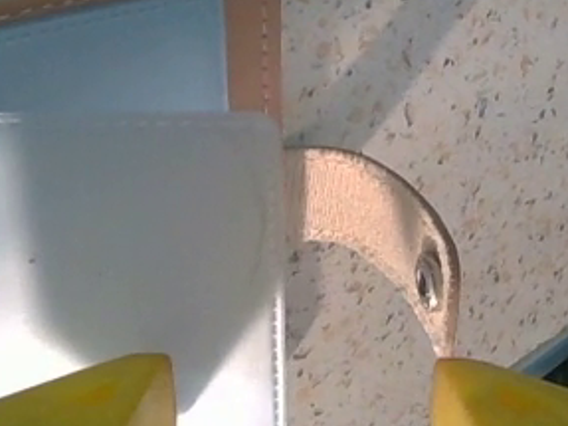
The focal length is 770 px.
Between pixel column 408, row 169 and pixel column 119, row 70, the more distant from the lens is pixel column 408, row 169.
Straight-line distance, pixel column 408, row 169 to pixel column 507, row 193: 4 centimetres.
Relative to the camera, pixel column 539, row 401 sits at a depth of 8 centimetres.
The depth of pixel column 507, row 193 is 21 centimetres.
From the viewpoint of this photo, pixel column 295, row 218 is 16 centimetres away.
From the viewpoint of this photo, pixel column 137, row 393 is 8 centimetres away.
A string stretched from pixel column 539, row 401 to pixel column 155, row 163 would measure 5 centimetres.
